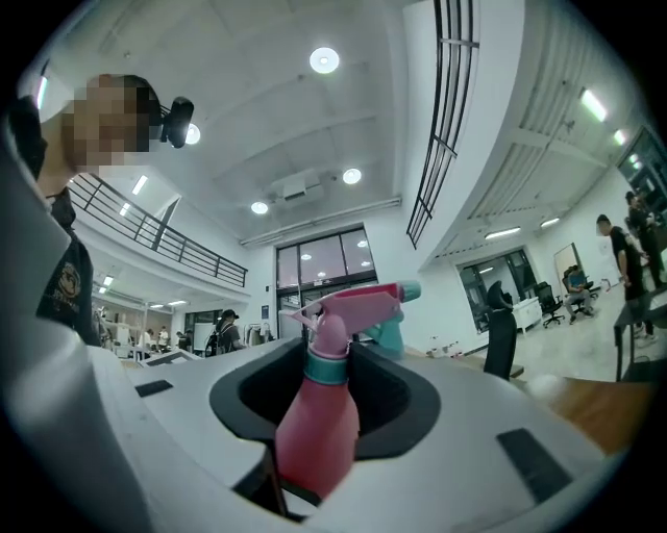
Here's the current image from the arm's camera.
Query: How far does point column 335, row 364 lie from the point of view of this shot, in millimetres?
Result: 95 mm
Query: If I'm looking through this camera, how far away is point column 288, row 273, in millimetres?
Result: 5190 mm
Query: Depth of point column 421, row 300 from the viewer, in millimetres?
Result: 3667 mm
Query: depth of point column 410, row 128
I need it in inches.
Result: 101.8 in
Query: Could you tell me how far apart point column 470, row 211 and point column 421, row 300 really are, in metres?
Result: 2.423 m
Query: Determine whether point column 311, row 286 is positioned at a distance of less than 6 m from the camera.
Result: yep
